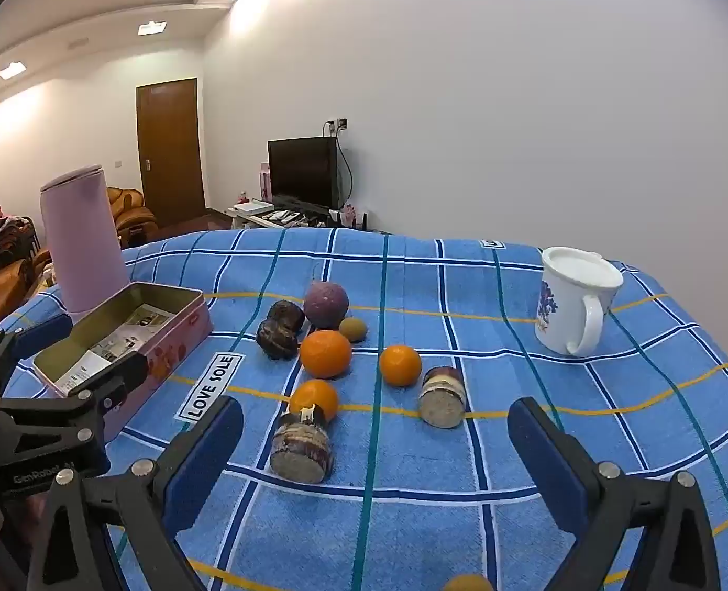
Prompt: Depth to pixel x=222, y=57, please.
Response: 268 cm

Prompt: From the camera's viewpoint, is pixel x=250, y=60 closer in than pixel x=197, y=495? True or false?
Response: false

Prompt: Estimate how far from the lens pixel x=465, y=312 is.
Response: 38 cm

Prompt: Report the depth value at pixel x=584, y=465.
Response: 6 cm

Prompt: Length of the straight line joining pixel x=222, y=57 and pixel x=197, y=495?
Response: 415 cm

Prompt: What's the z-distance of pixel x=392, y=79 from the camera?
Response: 139 cm

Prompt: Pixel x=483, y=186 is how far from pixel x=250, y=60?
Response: 257 cm

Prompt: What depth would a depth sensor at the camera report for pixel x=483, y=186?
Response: 127 cm

